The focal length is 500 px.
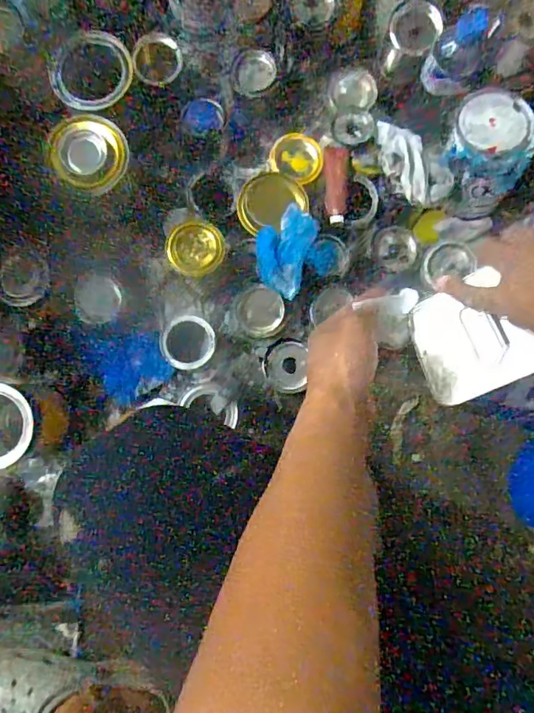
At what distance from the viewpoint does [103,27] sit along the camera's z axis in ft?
2.130

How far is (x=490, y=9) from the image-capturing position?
1.991 ft

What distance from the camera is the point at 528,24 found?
0.595 meters

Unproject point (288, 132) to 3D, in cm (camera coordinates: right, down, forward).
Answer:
(3.1, -32.3, 72.0)

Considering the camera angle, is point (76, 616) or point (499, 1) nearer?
point (499, 1)

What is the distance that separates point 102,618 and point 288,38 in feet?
2.816

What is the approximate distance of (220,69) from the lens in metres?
0.720

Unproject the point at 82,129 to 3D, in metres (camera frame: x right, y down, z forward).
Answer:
(-0.229, -0.281, 0.619)

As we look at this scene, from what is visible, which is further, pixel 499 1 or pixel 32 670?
pixel 32 670

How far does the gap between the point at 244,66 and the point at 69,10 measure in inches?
9.27

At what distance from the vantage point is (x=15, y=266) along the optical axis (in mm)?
620

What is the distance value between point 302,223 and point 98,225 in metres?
0.277

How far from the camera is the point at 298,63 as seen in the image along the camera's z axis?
0.714 m

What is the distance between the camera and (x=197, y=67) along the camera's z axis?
71.7cm

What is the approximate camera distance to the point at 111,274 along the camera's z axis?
695mm

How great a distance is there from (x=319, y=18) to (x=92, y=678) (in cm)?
94.7

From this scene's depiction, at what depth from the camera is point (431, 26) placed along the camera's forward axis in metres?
0.642

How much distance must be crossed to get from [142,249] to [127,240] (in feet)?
0.082

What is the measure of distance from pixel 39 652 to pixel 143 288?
1.699 feet

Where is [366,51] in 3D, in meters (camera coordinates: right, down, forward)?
(0.137, -0.418, 0.685)

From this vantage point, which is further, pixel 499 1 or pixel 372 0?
pixel 372 0
